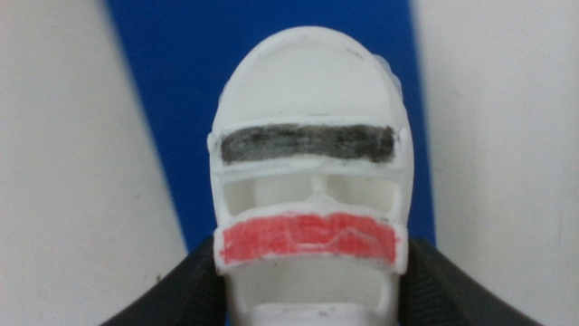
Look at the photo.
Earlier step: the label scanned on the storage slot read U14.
Operator: In terms of distance to the camera, which is greater: the point at column 65, row 182 or the point at column 308, row 182?
Robot: point at column 65, row 182
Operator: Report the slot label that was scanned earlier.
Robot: The scanned slot label was U14.
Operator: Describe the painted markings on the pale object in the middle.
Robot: One dark grey band, one red band
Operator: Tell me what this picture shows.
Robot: A white plastic-looking object with a dark band and a red band sits between two dark gripper fingers, with a blue strip and a pale surface behind it.
